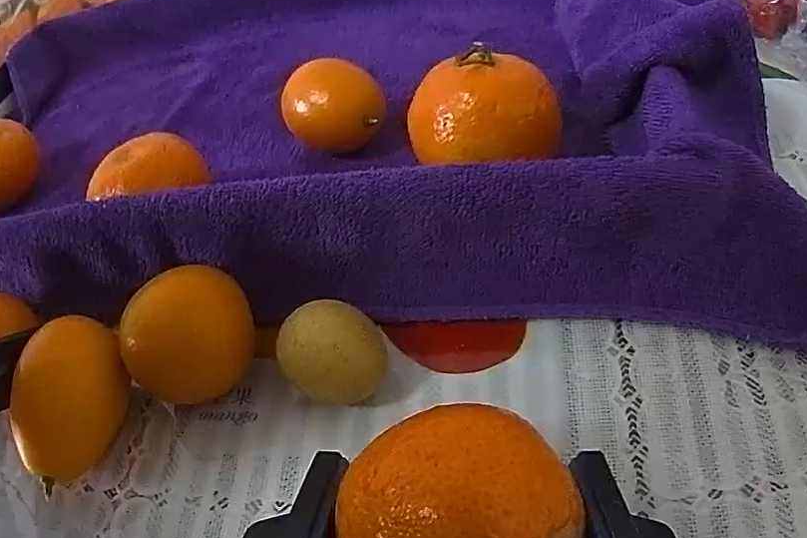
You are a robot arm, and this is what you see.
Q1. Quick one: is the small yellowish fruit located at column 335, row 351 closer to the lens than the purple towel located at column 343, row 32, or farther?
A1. closer

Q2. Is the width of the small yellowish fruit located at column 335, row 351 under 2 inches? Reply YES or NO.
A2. YES

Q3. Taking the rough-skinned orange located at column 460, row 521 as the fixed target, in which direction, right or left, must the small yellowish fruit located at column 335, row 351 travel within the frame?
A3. right

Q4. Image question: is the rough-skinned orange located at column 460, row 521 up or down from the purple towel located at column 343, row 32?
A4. down

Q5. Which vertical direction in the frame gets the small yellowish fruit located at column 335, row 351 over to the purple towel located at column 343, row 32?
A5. up

